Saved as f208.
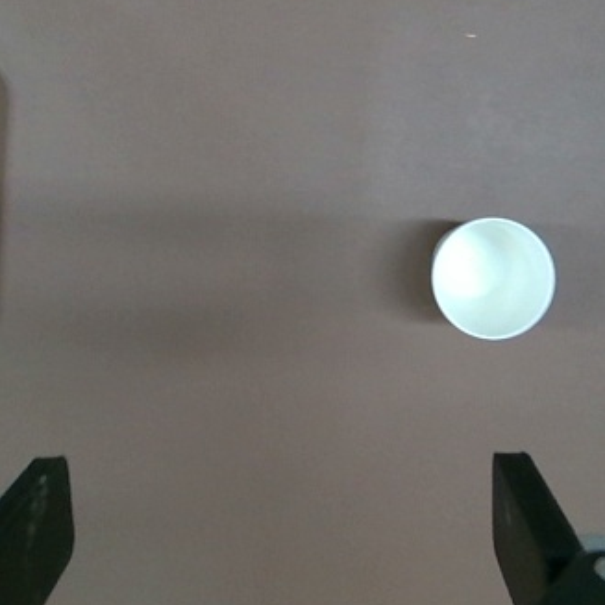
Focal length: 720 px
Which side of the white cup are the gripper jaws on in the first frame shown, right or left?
left

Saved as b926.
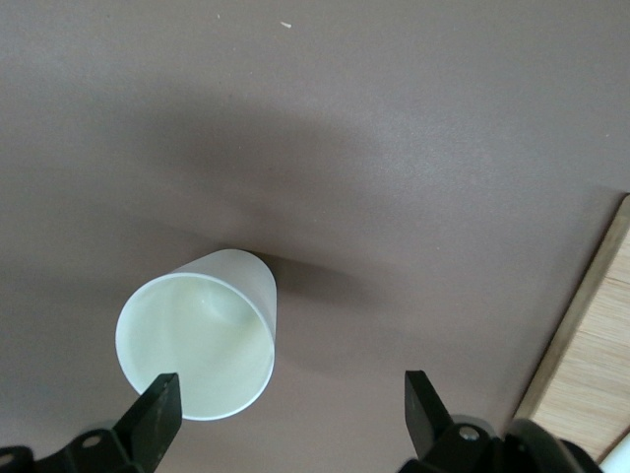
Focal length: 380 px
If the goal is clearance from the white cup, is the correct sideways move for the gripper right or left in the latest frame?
right

